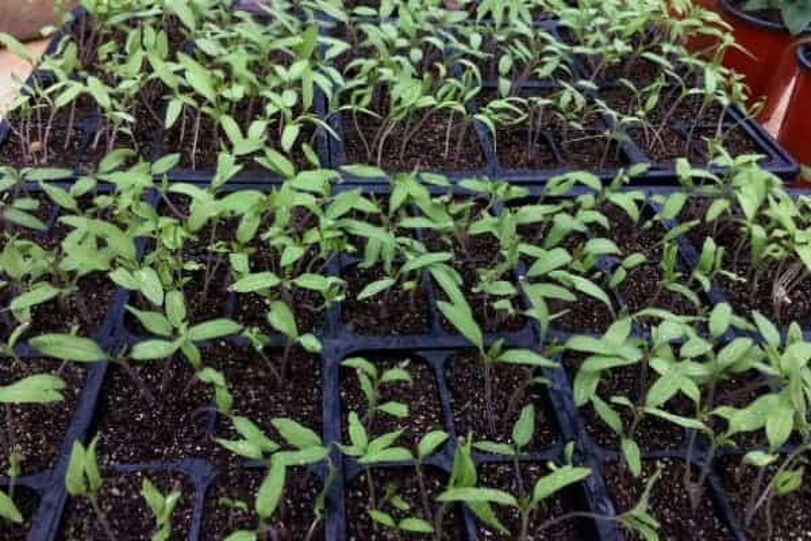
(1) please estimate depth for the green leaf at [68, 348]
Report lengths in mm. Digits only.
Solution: 413
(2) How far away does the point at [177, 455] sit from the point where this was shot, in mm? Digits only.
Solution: 427
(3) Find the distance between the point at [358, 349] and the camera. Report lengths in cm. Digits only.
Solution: 46.0
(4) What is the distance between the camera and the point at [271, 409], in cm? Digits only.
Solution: 44.5
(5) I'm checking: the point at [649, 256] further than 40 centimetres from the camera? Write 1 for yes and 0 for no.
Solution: 1
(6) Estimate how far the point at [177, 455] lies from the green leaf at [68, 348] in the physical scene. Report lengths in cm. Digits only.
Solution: 6.1
